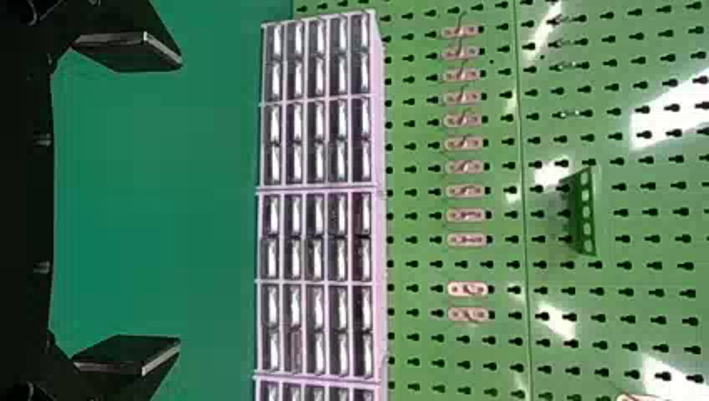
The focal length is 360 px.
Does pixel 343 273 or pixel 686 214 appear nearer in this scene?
pixel 343 273

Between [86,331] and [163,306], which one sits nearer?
[86,331]

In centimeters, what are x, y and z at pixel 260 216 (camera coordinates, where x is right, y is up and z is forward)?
(-17.9, -2.4, 67.2)

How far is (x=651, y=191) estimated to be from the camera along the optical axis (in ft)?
2.22

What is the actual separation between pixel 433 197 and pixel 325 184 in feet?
0.81

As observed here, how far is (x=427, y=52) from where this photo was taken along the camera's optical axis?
0.79m

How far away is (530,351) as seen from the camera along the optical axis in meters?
0.69

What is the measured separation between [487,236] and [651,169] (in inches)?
12.86

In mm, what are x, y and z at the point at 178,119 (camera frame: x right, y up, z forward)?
(-232, 110, 468)

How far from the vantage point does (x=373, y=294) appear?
2.012 feet

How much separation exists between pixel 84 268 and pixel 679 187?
0.94m

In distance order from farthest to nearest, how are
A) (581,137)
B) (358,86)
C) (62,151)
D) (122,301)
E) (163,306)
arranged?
(581,137), (358,86), (163,306), (122,301), (62,151)

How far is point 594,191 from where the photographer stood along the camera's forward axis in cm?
62.3

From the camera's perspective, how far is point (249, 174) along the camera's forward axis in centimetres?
65.6

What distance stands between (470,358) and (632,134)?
54.0cm

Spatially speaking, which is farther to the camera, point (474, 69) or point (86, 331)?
point (474, 69)

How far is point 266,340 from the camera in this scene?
64.5cm

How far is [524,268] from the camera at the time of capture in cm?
71.1

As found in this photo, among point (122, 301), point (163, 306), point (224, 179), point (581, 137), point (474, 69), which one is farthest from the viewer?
point (474, 69)

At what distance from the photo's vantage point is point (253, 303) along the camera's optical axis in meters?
0.65

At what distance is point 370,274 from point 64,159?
17.34 inches

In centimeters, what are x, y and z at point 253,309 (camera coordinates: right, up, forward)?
(-18.5, -19.1, 64.7)

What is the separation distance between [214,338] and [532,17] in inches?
33.77
